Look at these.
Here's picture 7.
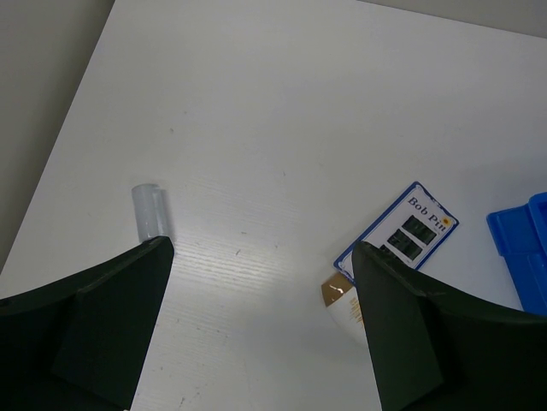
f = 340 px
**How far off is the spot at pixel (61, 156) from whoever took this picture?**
45.9 centimetres

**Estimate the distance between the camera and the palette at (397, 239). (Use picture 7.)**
41.8 centimetres

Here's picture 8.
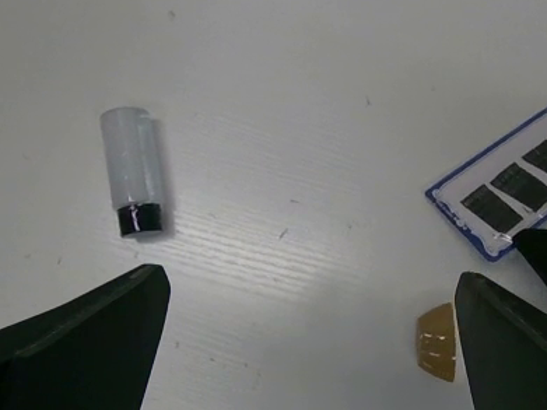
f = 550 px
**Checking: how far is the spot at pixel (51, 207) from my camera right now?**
42.7 centimetres

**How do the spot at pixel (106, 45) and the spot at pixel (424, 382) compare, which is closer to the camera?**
the spot at pixel (424, 382)

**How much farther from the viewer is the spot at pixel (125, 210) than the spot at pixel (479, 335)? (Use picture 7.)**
38.2 centimetres

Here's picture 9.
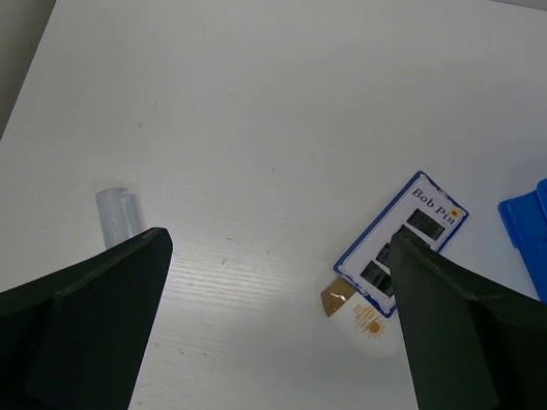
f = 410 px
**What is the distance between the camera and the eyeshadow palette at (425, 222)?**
46.1 centimetres

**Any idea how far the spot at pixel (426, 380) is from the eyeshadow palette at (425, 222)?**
37.8 centimetres

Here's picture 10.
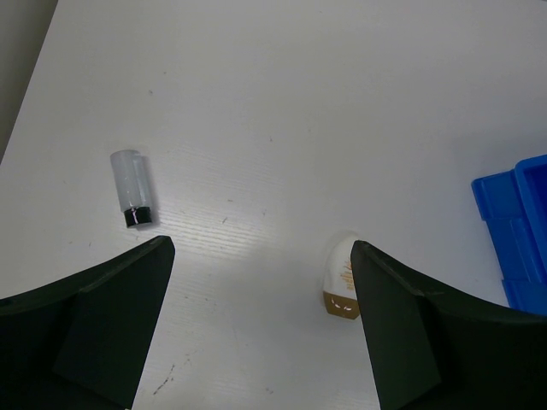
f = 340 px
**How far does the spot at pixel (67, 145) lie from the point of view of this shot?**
42.1 centimetres

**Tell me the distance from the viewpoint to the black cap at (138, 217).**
39.0 centimetres

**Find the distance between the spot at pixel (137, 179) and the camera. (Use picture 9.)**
47.8 centimetres

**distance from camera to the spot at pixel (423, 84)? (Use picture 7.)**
48.4 centimetres

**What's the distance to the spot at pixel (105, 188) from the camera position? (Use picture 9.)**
47.5 centimetres

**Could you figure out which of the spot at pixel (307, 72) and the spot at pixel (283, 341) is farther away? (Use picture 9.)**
the spot at pixel (307, 72)

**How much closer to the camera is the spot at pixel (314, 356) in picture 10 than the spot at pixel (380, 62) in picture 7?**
8.6 centimetres

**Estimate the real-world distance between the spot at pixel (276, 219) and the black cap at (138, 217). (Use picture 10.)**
16.5 centimetres

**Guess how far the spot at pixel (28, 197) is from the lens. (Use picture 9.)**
47.2 centimetres

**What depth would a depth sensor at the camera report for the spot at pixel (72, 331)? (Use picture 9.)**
8.9 centimetres

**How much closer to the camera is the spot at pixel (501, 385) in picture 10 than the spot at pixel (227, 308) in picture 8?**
34.7 centimetres

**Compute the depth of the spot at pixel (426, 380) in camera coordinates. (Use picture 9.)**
10.8 centimetres

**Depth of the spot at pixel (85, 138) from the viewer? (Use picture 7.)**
46.5 centimetres

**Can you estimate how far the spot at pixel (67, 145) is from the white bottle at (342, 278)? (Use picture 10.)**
37.9 centimetres

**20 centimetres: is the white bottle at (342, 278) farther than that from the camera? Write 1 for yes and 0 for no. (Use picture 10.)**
1

